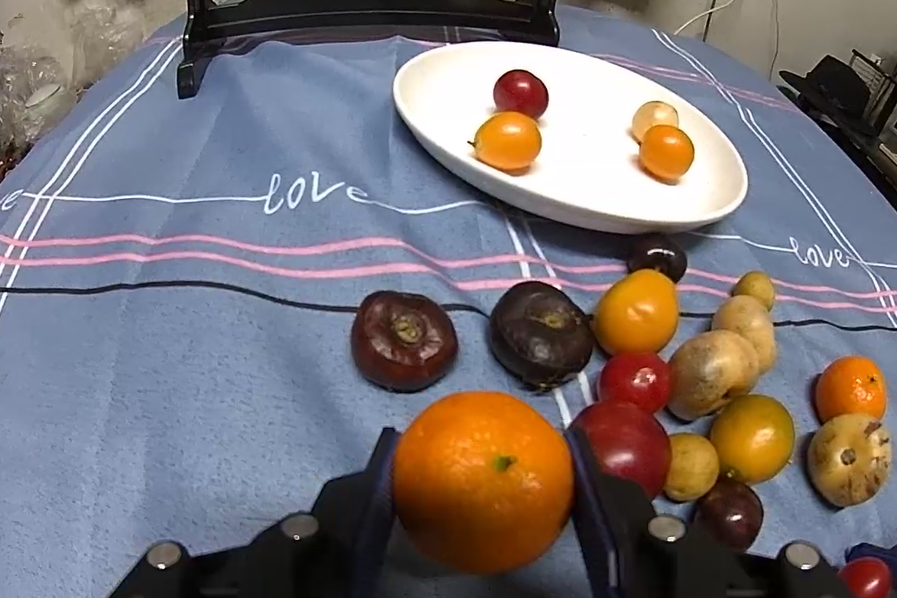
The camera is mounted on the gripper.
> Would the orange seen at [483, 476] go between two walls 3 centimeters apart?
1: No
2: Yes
1
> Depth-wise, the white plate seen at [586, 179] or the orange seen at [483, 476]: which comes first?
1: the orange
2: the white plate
1
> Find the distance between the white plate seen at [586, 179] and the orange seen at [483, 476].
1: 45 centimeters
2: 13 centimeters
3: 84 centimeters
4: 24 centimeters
4
